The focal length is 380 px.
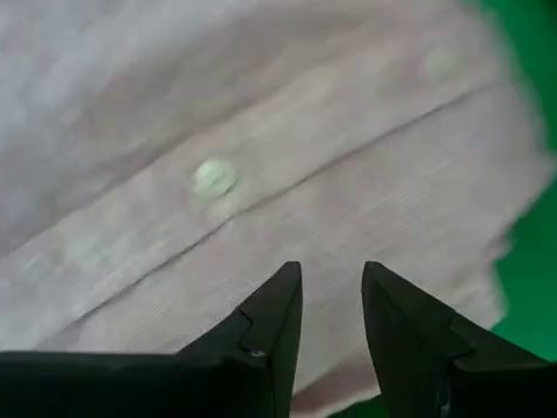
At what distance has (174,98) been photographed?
211 mm

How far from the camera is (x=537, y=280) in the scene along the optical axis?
0.675 ft

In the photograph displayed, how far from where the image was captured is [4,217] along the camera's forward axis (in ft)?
0.680

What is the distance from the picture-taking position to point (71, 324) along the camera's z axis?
193 mm

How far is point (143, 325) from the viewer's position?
192 millimetres

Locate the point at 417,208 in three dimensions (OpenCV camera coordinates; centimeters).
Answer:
(6.3, 0.0, 17.0)

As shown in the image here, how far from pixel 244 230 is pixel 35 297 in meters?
0.116

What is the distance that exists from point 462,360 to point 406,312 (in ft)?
0.056

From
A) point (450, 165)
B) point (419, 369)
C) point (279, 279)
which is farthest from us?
point (450, 165)

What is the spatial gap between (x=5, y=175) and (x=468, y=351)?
24.1 cm

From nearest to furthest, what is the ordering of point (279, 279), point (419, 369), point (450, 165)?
point (419, 369)
point (279, 279)
point (450, 165)

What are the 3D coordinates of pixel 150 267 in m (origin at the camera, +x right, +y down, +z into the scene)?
(-0.066, 0.030, 0.195)

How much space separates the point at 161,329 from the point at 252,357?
152 millimetres

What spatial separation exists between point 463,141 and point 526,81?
86mm

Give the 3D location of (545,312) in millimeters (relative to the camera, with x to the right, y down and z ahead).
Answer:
(148, 58, 203)

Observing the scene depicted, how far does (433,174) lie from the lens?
17.3 centimetres

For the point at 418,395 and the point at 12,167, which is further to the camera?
the point at 12,167

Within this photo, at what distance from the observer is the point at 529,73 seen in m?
0.221

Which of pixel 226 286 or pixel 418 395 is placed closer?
pixel 418 395

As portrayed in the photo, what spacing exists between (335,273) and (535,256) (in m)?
0.117

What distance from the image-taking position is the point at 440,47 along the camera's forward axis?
0.591ft

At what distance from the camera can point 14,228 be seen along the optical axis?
0.206 metres
